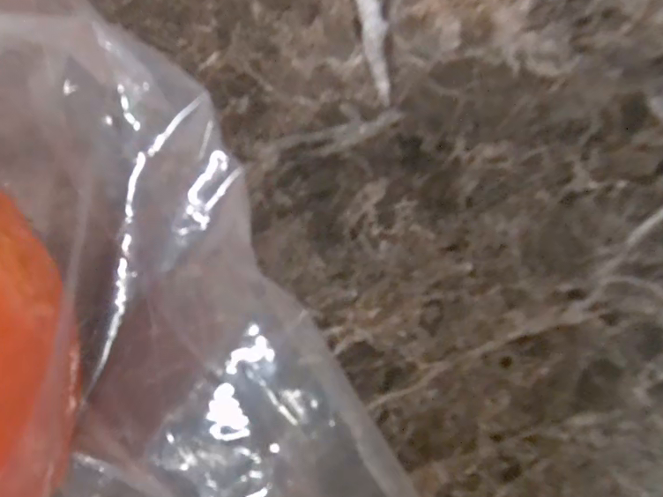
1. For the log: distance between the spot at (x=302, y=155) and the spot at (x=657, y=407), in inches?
2.7
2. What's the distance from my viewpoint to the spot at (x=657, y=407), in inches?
3.9
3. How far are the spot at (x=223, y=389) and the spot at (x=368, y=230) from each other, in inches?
1.5
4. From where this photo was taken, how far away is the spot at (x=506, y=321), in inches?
4.1
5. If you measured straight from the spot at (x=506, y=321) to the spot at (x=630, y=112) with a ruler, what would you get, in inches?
1.3
